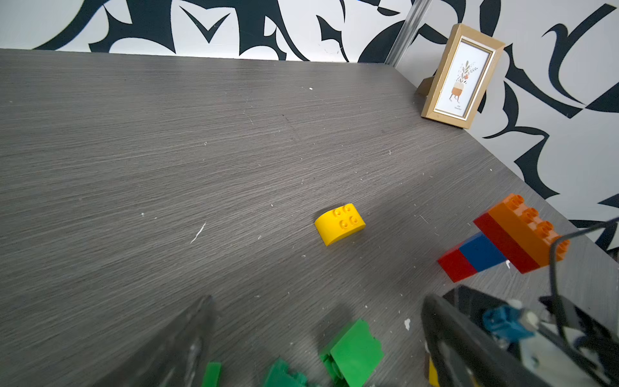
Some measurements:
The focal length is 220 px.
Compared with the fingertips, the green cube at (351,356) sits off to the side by 3 centimetres right.
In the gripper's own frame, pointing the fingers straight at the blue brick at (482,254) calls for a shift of 19 centimetres right and 9 centimetres down.
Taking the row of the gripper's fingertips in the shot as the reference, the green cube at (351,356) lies below it.
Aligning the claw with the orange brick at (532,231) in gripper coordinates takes 21 centimetres right and 4 centimetres down.
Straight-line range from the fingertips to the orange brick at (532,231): 24 centimetres.
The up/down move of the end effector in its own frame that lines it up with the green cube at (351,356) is 11 centimetres down.
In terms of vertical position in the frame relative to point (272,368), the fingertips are further up.
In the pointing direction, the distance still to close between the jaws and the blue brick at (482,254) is 13 centimetres.
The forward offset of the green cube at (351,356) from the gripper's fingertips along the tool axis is 4 centimetres.
